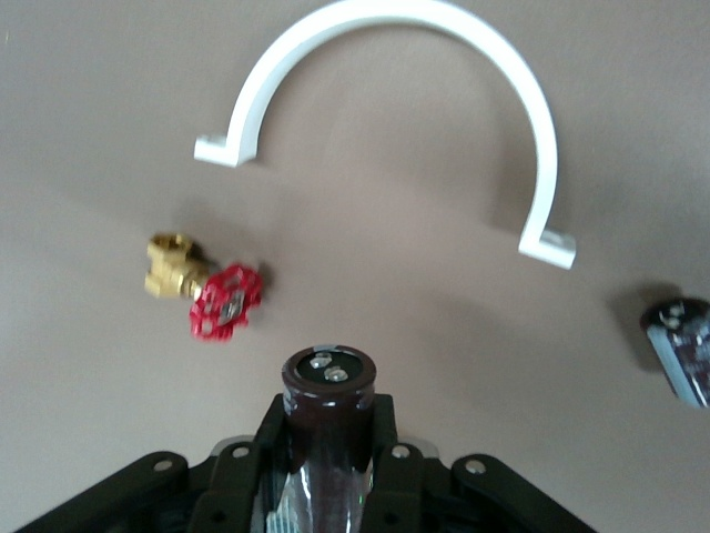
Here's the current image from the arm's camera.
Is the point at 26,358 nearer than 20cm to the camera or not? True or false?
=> false
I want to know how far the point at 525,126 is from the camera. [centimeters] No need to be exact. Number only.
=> 20
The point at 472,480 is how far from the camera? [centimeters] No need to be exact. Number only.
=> 10
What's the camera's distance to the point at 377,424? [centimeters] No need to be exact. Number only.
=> 14
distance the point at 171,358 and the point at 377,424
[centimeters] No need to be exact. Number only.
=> 24
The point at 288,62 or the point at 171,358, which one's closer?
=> point at 288,62
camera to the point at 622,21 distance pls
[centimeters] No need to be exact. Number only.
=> 18
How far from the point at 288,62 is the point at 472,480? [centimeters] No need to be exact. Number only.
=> 20
